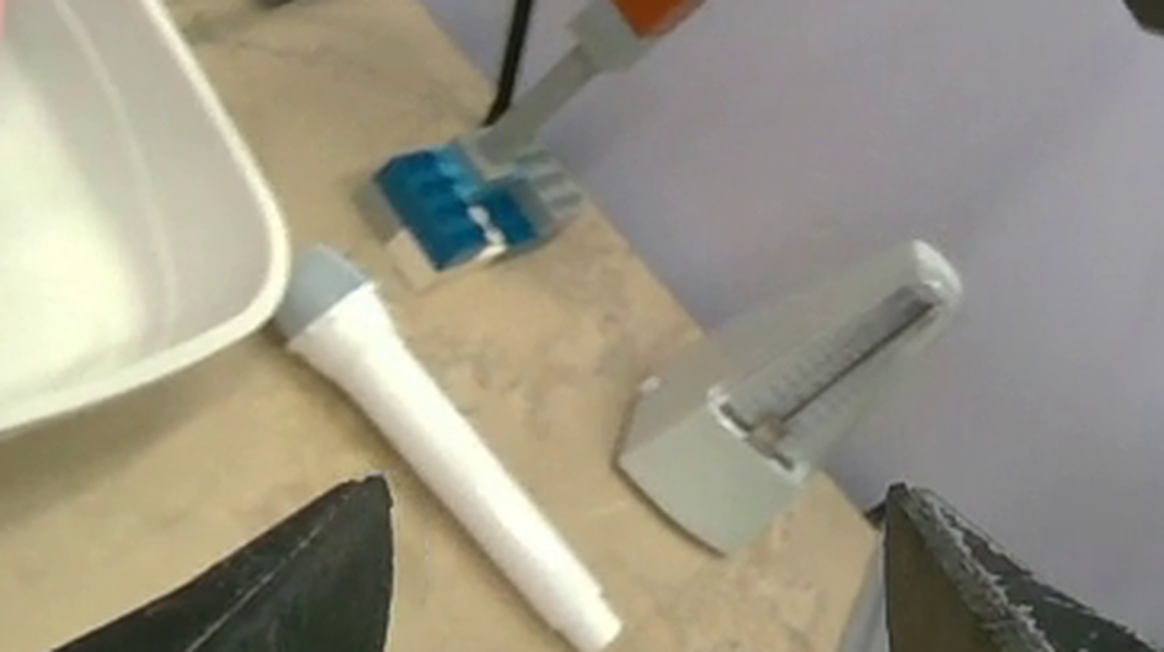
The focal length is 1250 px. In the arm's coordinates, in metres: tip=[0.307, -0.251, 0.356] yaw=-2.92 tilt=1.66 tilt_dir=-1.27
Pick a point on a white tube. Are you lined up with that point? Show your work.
White tube: at (350, 340)
Spot straight below the gripper: below the picture
Offset right in the picture ≈ 0.071 m
Offset up in the picture ≈ 0.320 m
Picture right, in the arm's axes = (cos(yaw), sin(yaw)) = (cos(-2.92), sin(-2.92)) = (-0.976, -0.220)
Picture up, in the arm's axes = (-sin(yaw), cos(yaw)) = (0.220, -0.976)
Move = offset right · picture right + offset up · picture up = 0.071 · (-0.976, -0.220) + 0.320 · (0.220, -0.976) = (0.001, -0.328) m
Goal = tip + move = (0.307, -0.251) + (0.001, -0.328) = (0.308, -0.579) m
Length of the move = √(0.001² + (-0.328)²) = 0.328 m
Lined up (within 0.02 m)? 0.328 ≥ 0.02, so no
